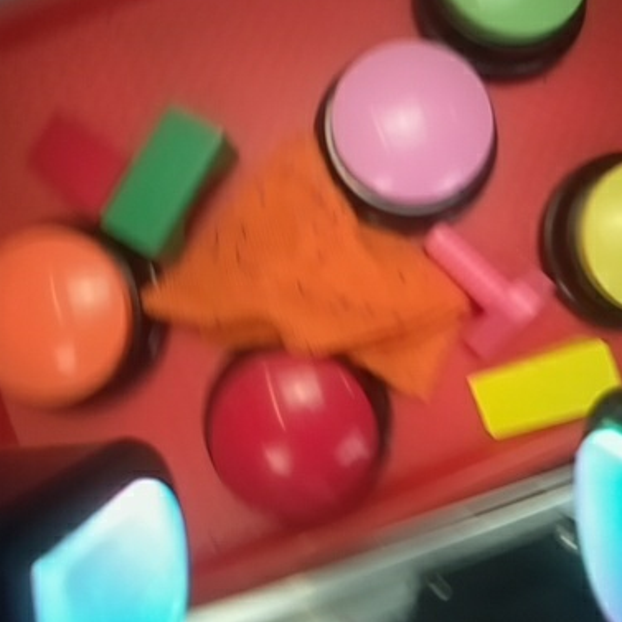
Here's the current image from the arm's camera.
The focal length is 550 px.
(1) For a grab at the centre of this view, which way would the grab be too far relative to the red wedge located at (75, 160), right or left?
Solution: right
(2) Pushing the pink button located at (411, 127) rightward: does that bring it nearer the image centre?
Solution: no
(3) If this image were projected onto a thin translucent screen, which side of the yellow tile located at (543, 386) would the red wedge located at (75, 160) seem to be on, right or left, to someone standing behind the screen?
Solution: right
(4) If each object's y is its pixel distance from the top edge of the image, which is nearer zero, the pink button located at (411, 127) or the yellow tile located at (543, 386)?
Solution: the pink button
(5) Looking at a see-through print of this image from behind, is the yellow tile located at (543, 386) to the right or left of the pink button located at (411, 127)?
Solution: left
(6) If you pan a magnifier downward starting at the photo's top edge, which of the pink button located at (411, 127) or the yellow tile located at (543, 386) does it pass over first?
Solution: the pink button
